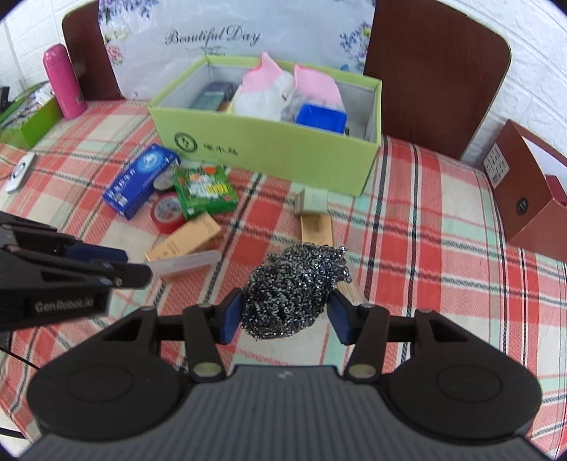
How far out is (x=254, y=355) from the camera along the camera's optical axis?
0.222 metres

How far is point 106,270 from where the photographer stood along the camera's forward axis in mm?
121

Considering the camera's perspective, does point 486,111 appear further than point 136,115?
No

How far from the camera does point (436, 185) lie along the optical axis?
32.9cm

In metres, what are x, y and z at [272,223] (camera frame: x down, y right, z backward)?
(-0.009, -0.013, -0.295)

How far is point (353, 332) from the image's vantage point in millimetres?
93

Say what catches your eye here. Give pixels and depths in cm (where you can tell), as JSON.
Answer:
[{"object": "pink bottle", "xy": [64, 82]}, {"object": "steel wool scrubber", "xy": [292, 291], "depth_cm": 12.4}]

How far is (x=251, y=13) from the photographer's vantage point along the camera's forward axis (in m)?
0.276

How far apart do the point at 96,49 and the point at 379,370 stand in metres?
0.648

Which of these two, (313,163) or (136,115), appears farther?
(136,115)

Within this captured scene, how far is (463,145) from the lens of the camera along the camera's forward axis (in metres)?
0.354

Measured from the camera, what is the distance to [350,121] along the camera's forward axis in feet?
1.263

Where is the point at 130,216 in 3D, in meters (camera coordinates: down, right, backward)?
(-0.019, -0.192, -0.288)

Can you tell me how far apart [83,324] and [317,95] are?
0.395 meters

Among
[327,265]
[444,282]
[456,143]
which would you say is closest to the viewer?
[327,265]

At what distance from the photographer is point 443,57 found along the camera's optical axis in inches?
10.06

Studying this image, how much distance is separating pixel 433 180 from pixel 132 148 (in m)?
0.461

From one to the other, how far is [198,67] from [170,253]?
293 mm
